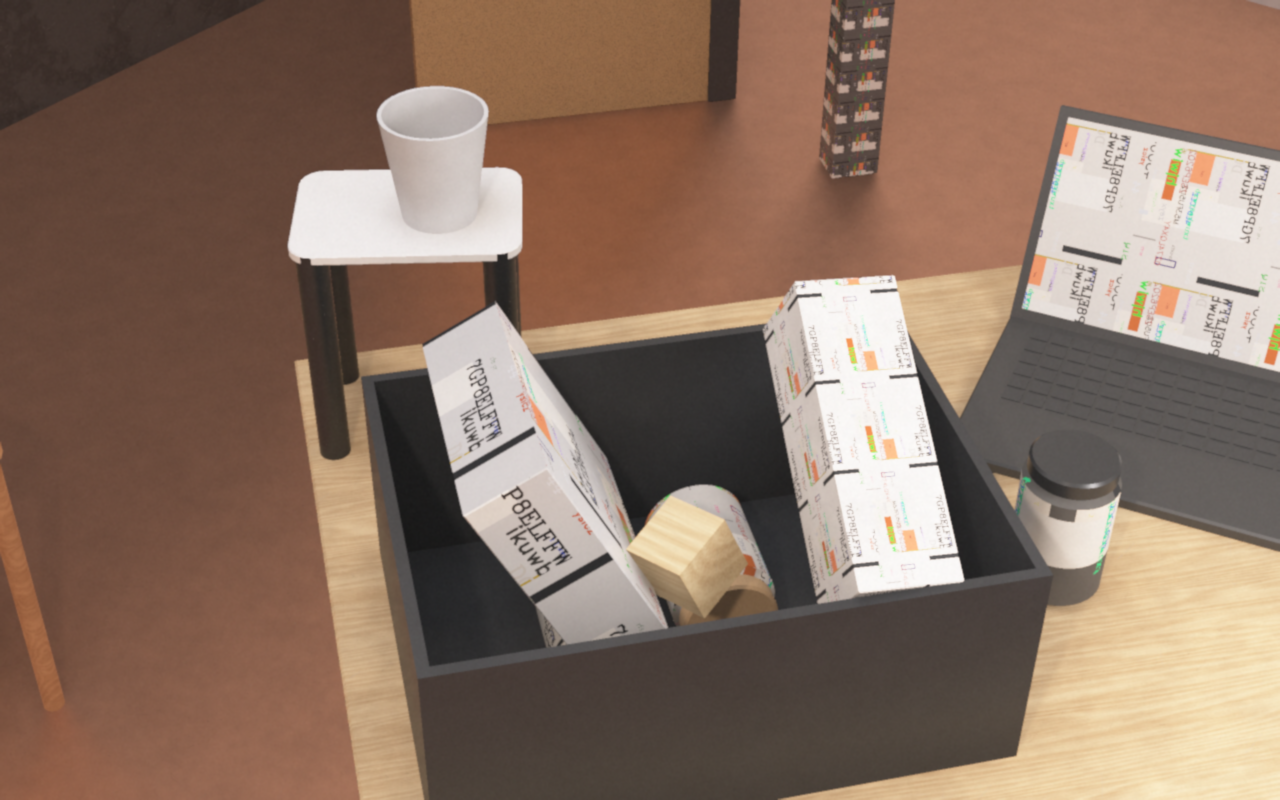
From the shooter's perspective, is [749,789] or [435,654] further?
[435,654]

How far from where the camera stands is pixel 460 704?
3.560 ft

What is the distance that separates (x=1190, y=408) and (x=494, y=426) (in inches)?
26.72

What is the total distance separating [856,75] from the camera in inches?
136.47

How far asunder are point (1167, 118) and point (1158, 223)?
237.0 centimetres

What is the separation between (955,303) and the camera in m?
1.669

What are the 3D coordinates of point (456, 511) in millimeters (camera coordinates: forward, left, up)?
(1380, 139, -85)

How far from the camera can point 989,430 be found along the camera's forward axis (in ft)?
4.932

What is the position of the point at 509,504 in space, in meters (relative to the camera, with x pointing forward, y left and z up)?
(1.090, 0.078, -0.063)

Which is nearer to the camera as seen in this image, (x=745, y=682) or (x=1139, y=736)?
(x=745, y=682)

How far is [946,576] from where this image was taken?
3.709 feet

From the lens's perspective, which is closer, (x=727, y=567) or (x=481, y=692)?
(x=481, y=692)

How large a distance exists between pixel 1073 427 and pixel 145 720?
1469 millimetres

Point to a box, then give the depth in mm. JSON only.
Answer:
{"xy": [859, 440], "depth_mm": 1152}

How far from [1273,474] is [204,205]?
2488 mm

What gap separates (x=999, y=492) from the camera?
1.200 m

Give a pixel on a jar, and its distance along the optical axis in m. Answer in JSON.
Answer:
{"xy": [1070, 508], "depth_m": 1.292}

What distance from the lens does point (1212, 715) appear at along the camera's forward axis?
4.177ft

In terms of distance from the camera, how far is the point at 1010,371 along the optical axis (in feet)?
5.143
